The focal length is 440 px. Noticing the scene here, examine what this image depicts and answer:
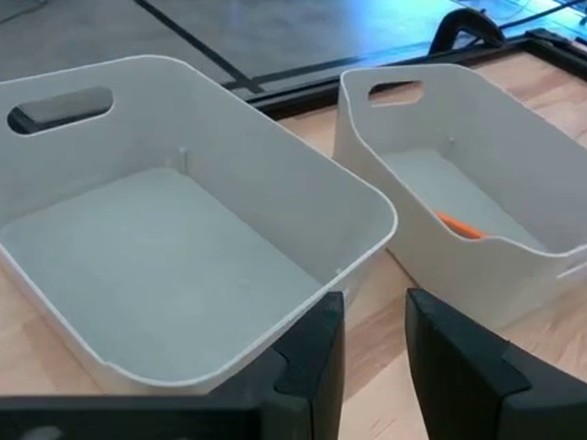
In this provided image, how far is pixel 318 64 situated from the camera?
2.45 metres

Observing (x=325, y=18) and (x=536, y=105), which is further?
(x=325, y=18)

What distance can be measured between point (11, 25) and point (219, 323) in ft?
8.30

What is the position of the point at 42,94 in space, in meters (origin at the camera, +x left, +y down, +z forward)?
(0.133, -0.067, 0.249)

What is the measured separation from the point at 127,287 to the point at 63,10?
2.68m

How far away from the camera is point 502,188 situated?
1.157 ft

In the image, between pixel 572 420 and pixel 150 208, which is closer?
pixel 572 420

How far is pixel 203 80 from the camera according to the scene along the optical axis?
27.1cm

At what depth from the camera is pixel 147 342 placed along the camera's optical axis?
22.9 centimetres

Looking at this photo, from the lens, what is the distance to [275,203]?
10.67 inches

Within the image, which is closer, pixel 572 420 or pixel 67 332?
pixel 572 420

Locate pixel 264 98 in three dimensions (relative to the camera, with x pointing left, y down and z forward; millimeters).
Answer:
(25, -109, 403)

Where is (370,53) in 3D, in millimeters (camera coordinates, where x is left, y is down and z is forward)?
(-471, -1009, 2665)

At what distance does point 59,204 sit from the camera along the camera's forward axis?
0.29 metres

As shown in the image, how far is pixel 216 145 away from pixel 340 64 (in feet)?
7.79

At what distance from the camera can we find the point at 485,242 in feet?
0.70

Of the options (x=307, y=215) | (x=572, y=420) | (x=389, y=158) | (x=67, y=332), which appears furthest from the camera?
(x=389, y=158)

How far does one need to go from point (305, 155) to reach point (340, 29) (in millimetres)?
2936

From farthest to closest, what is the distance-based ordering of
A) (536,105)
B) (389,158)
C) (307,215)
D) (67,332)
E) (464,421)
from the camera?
1. (536,105)
2. (389,158)
3. (307,215)
4. (67,332)
5. (464,421)

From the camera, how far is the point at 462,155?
0.38m

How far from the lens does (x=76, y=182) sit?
0.29m

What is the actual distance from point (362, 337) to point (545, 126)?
0.689 ft

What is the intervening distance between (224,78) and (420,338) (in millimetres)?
2215
